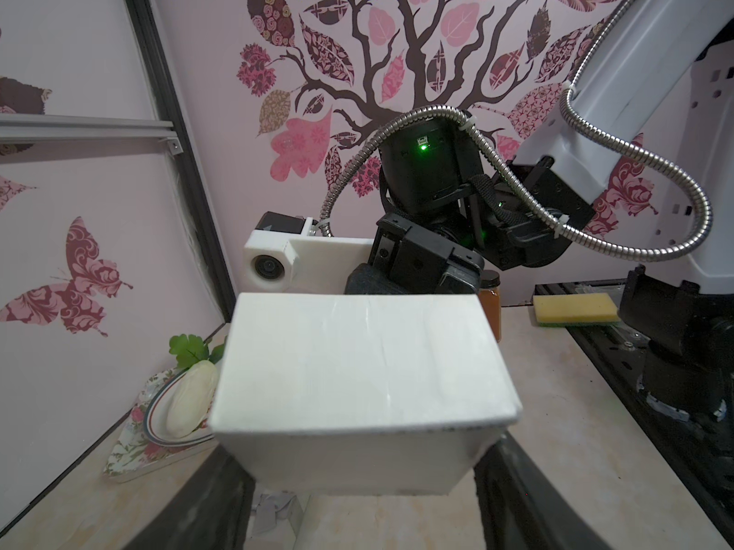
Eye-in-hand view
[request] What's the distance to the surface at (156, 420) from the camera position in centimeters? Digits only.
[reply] 44.0
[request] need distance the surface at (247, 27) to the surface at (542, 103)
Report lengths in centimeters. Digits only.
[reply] 57.3
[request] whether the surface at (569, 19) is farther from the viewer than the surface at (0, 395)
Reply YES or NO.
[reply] YES.
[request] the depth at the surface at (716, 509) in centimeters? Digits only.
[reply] 28.1
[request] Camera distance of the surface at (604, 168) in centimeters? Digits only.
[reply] 23.1
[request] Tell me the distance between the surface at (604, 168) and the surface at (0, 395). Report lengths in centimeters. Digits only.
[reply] 67.1
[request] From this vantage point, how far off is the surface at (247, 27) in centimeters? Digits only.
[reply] 57.4
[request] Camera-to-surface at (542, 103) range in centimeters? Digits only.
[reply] 55.8
